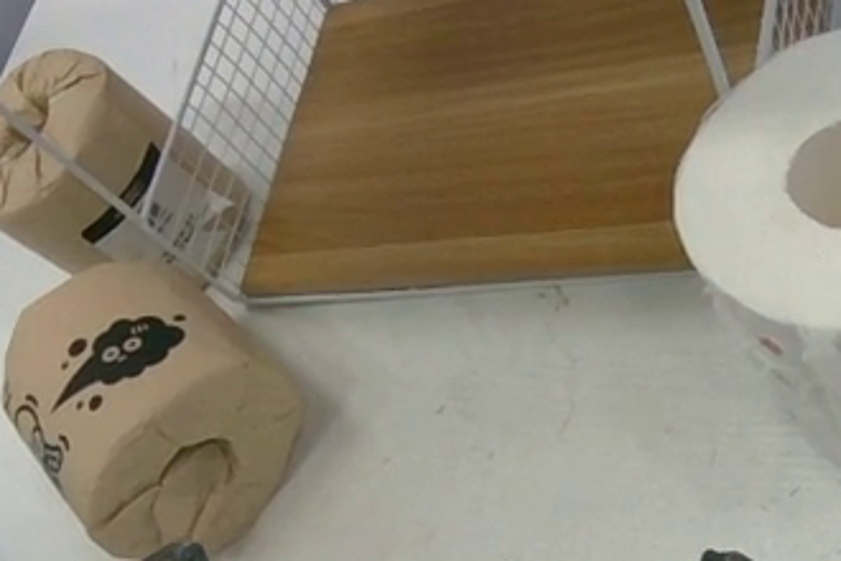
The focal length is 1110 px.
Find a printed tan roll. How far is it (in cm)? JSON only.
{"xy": [151, 406], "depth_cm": 46.4}
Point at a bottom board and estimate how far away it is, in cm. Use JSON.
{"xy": [505, 95], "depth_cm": 55.1}
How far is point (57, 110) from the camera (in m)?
0.550
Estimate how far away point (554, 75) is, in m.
0.540
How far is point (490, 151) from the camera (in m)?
0.541
